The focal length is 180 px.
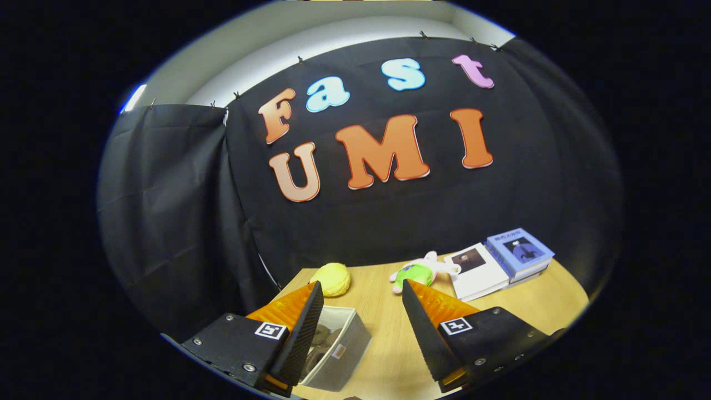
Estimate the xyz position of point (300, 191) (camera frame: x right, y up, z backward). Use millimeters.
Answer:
(-299, 89, -872)

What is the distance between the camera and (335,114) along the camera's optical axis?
0.738 m

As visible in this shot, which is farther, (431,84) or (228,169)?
(228,169)

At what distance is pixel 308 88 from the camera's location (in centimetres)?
73.2

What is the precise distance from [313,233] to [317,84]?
90.9 centimetres

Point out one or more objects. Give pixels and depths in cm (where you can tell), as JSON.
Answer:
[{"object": "table", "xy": [384, 344]}, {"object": "yellow plush", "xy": [331, 278], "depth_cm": 57.5}, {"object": "storage box", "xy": [346, 348]}]

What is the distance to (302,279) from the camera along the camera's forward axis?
2.417ft

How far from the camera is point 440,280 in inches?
20.63

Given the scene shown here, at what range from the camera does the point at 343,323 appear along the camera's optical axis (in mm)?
340

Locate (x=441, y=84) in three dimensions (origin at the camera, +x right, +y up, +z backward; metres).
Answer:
(0.368, 0.647, -0.583)

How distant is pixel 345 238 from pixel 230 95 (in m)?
1.518

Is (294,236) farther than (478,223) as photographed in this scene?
Yes

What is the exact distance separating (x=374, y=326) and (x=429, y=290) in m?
0.413

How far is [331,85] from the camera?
2.308 feet

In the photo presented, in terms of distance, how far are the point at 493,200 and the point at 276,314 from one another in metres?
0.869

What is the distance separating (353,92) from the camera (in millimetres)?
692

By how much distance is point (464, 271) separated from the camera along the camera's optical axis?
47.9cm

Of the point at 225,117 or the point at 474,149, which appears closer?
the point at 474,149
